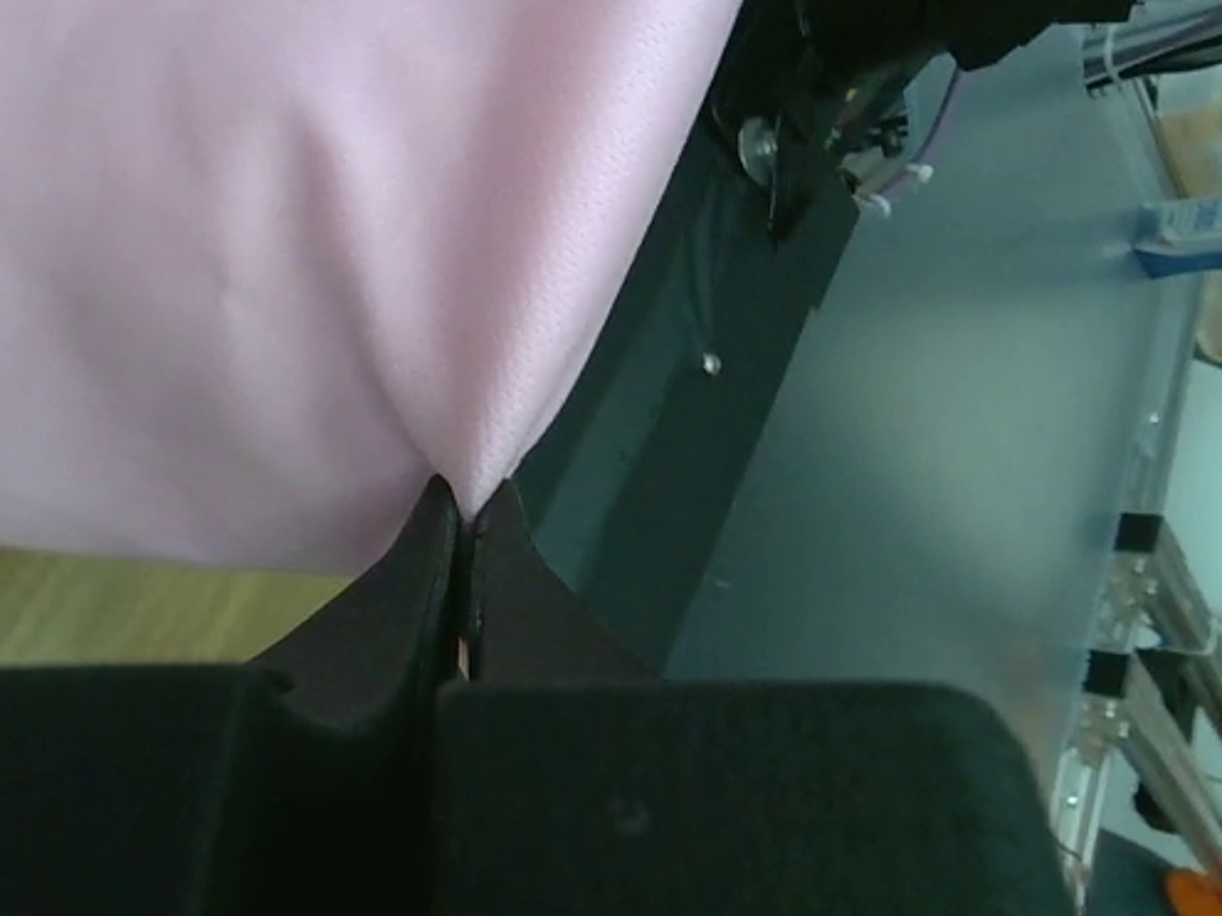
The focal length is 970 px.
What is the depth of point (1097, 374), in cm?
67.4
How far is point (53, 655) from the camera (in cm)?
23.0
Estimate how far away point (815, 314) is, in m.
0.444
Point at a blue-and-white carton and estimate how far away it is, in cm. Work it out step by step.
Location: (1218, 230)
Endpoints: (1211, 198), (1218, 267)
Size in pixels = sqrt((1218 - 1211)^2 + (267 - 198)^2) = 69 px
Actual size: about 5.2 cm
Depth = focal length * actual size / size in pixels = 970 * 5.2 / 69 = 73.1 cm
